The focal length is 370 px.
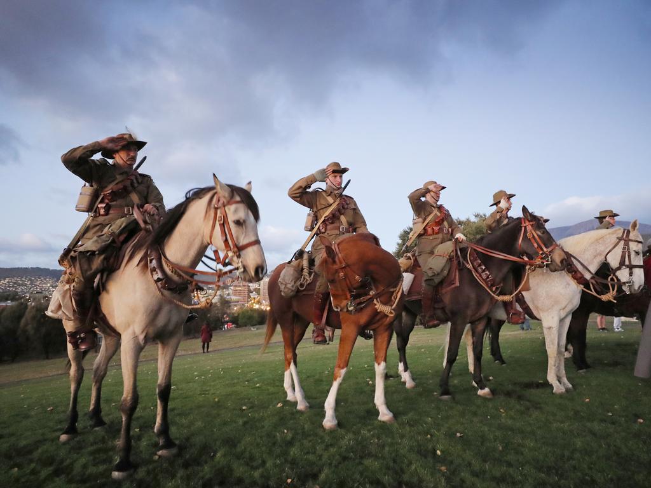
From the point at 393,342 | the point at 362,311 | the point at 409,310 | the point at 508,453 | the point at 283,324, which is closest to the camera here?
the point at 508,453

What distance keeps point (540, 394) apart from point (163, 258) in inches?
288

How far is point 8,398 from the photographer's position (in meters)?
11.2

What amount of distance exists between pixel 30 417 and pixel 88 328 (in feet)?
11.7

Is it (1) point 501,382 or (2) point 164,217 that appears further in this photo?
(1) point 501,382

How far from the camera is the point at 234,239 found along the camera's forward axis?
13.6 ft

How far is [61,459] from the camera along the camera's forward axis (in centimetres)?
483

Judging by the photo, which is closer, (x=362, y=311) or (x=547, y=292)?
(x=362, y=311)

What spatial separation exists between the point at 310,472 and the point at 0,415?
24.5ft

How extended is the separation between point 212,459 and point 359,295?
3.00m

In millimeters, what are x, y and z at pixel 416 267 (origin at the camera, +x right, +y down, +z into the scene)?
(2122, 558, 8648)

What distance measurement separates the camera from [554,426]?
5.54 meters

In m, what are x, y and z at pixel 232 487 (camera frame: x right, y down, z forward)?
(-1.01, 2.66, 4.04)

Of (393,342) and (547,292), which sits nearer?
(547,292)

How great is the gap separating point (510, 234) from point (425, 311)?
253 cm

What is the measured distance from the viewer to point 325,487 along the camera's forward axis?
13.1 ft

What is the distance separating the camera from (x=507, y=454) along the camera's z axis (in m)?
4.68

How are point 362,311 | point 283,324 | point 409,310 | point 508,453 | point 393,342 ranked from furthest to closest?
point 393,342
point 409,310
point 283,324
point 362,311
point 508,453

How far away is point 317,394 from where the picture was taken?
8.10 metres

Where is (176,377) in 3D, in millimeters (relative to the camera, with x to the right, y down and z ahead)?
(-5179, 4649, 12828)

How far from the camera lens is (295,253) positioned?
6.57 metres

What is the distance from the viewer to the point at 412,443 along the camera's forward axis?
495 cm

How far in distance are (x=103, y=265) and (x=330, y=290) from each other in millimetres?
3186
